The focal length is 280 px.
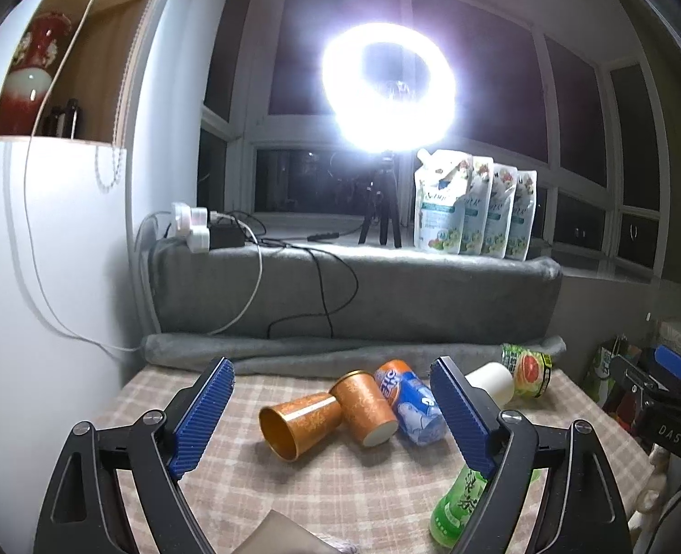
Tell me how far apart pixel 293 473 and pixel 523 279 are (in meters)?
0.501

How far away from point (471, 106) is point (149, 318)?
1477mm

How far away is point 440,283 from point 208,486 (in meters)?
0.444

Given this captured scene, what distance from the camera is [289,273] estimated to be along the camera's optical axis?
1.428 feet

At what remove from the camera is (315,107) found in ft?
3.362

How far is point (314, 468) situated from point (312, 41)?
1.459 m

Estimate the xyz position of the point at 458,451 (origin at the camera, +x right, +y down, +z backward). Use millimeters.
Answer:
(152, 219, -283)

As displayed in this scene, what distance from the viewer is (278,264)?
43.3cm

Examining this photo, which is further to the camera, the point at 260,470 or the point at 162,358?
the point at 162,358

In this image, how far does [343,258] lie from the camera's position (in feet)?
1.442

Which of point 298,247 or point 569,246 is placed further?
point 569,246

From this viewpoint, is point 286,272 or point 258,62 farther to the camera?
point 258,62

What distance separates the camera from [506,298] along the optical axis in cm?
46.8

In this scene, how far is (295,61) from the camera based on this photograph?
3.161ft

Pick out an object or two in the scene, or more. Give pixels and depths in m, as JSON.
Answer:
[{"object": "green cup", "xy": [458, 504], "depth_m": 0.148}, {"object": "blue orange package", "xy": [413, 409], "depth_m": 0.298}]

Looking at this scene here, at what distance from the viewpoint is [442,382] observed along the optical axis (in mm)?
96

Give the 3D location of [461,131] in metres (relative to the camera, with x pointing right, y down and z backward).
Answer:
(0.564, -0.674, -1.089)

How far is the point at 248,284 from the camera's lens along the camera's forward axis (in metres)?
0.435
